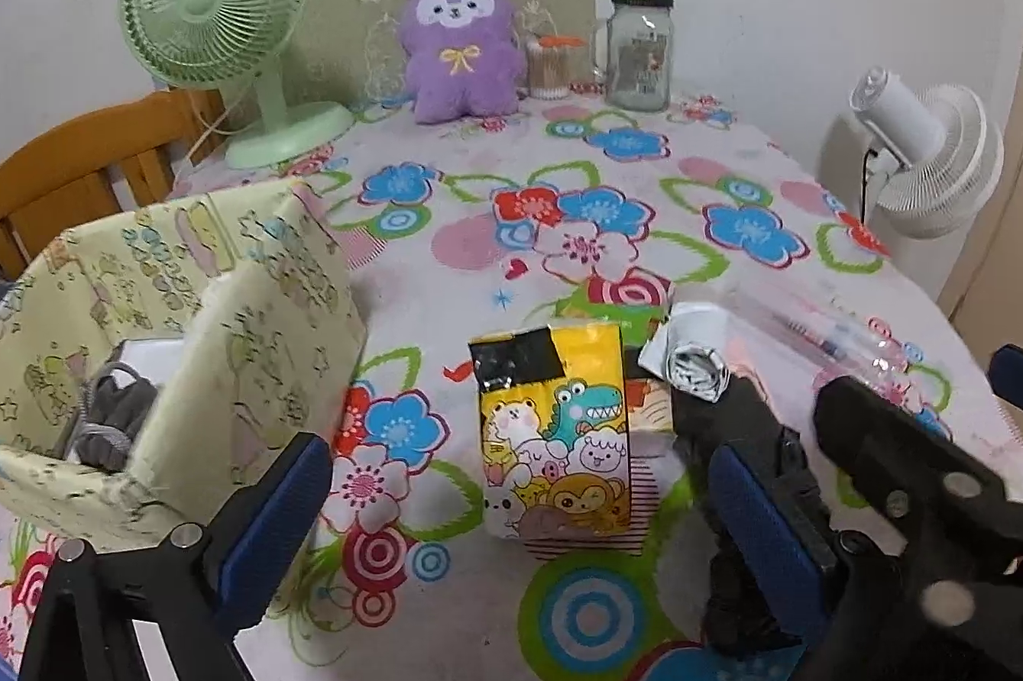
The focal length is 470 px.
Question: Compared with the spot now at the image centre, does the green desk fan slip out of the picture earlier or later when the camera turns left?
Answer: later

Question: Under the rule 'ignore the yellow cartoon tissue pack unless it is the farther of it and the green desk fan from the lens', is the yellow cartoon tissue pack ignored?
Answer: yes

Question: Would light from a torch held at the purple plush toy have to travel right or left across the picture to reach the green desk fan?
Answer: left

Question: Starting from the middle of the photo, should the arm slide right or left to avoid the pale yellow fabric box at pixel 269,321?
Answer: right

